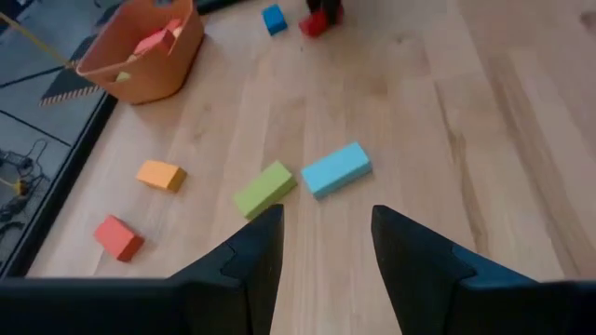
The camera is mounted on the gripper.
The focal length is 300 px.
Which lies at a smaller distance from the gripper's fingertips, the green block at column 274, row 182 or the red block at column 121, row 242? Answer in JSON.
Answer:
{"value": "green block"}
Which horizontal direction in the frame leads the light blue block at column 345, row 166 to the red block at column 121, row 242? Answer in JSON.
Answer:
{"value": "left"}
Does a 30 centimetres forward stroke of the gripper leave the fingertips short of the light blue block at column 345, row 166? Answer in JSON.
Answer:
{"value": false}
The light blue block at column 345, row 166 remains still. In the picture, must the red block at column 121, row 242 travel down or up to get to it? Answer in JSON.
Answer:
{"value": "up"}
